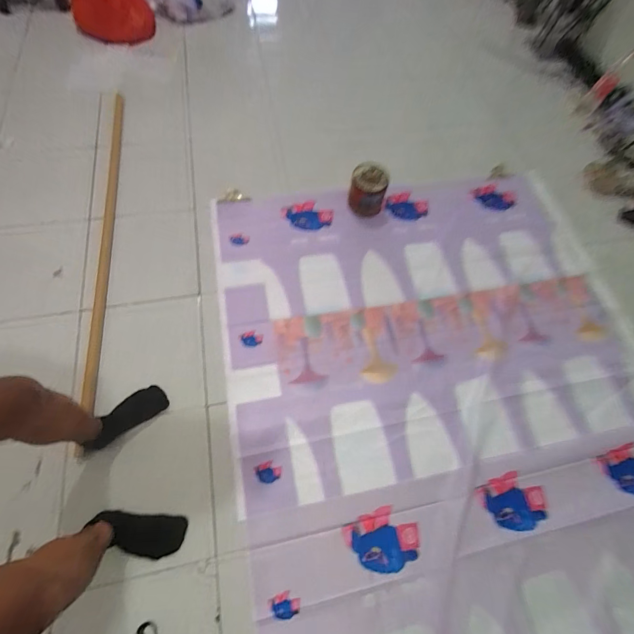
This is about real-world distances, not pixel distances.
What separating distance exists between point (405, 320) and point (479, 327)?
273mm

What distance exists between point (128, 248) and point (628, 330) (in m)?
1.935

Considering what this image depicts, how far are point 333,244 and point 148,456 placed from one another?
96.4 cm

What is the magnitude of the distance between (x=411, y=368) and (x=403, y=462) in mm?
298

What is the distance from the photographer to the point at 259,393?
3.379ft

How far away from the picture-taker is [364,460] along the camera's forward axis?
3.141 ft

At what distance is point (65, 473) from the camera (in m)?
0.877

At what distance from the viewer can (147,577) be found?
0.822 m

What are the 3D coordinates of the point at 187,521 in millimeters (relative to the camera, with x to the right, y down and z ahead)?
(-357, 567, 875)

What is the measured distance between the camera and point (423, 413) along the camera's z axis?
1029 mm

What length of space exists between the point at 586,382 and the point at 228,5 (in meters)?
2.383

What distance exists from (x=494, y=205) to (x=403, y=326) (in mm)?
746

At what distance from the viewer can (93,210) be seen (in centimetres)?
128.2

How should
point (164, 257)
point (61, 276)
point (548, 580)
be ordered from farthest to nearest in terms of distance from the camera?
point (164, 257), point (61, 276), point (548, 580)

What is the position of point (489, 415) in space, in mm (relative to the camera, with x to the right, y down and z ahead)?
(563, 323, 1035)

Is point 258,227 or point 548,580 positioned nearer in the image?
point 548,580

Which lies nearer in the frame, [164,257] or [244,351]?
[244,351]

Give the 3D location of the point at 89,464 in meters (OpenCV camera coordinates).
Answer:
(-0.643, 0.416, 0.895)

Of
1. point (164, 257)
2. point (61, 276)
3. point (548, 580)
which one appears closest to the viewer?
point (548, 580)

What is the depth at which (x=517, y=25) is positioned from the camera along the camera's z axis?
1882mm

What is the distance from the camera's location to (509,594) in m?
0.846

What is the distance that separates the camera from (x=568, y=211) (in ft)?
4.697

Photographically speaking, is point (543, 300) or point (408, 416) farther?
point (543, 300)
